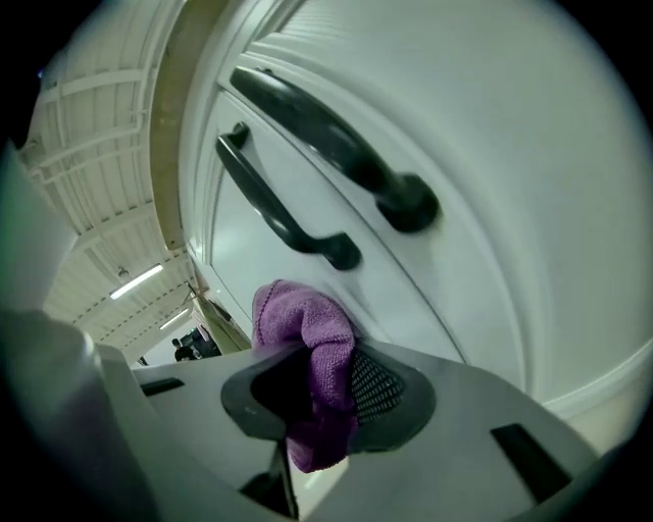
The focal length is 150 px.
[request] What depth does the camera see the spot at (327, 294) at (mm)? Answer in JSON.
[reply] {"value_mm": 95}
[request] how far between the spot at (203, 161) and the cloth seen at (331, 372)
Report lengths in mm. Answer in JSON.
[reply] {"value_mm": 208}
